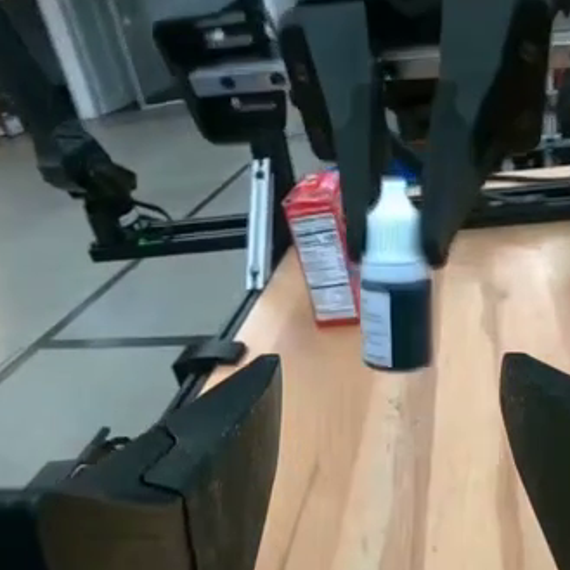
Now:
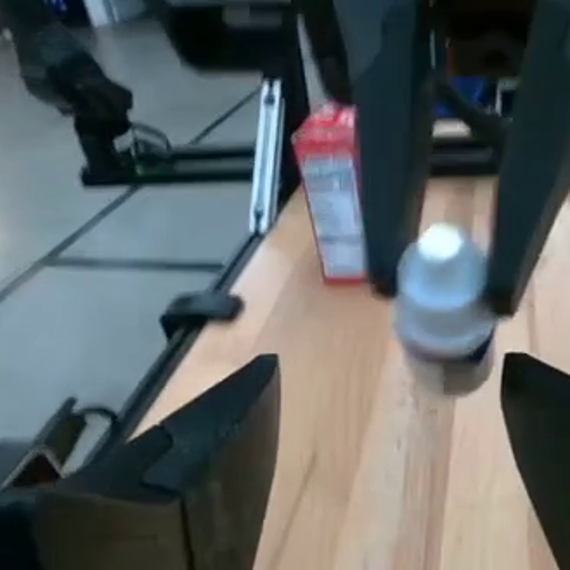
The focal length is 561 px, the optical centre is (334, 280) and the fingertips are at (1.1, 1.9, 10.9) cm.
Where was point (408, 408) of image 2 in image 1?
[394, 419]
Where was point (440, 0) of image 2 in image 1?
[388, 86]
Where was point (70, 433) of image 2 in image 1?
[102, 455]
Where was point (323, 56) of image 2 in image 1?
[311, 127]
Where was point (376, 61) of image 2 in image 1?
[349, 122]
